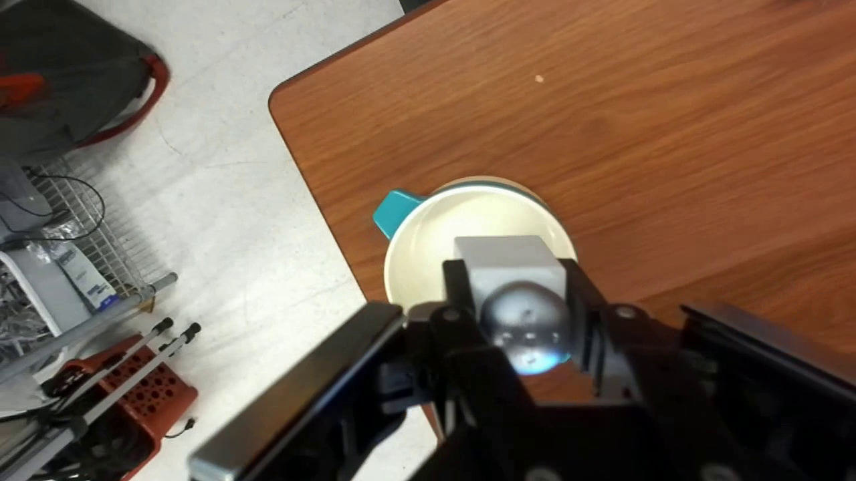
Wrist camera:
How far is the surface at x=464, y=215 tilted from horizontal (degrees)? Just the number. 8
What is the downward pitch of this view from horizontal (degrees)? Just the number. 71
